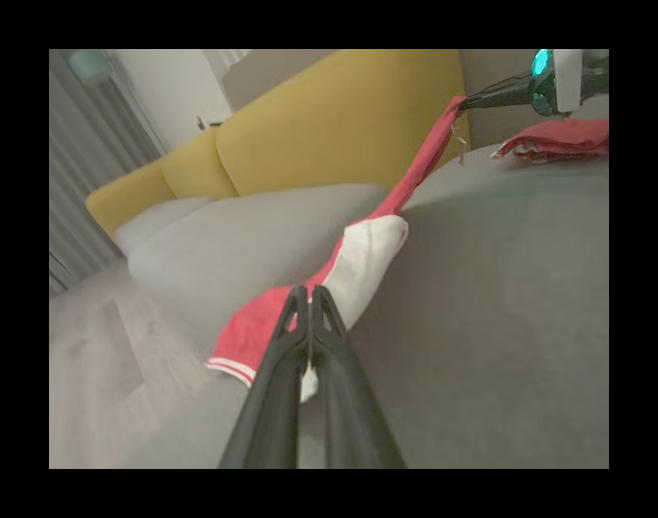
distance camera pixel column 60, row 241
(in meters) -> 2.52 m
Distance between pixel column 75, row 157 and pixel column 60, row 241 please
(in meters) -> 0.82 m
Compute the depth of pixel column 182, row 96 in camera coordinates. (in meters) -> 1.96 m
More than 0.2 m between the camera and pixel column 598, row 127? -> yes
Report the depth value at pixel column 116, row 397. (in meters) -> 0.93 m
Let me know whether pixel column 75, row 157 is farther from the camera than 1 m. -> yes
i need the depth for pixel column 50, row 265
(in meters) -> 2.48 m
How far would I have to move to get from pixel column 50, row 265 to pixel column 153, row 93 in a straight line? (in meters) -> 1.90 m
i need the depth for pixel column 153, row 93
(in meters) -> 2.25 m
